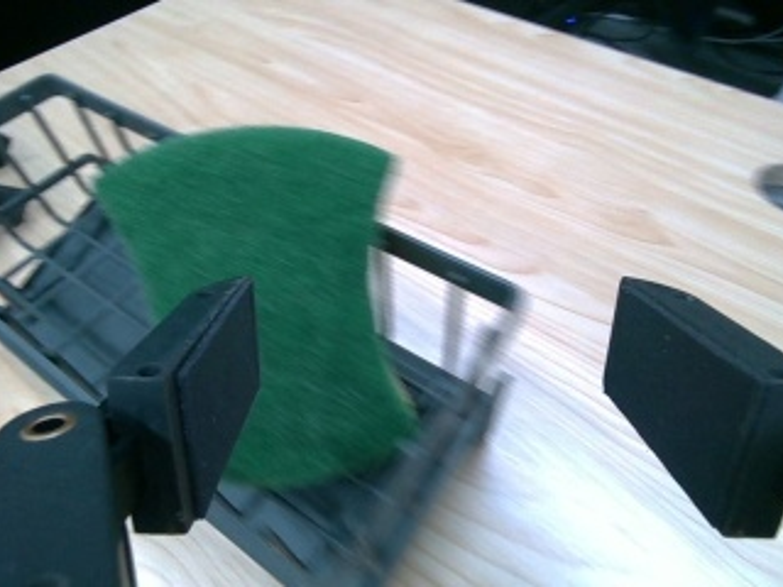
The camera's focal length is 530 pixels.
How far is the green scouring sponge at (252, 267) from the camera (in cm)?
15.6
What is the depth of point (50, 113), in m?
0.395
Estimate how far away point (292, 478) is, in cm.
16.2
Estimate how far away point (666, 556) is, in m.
0.197
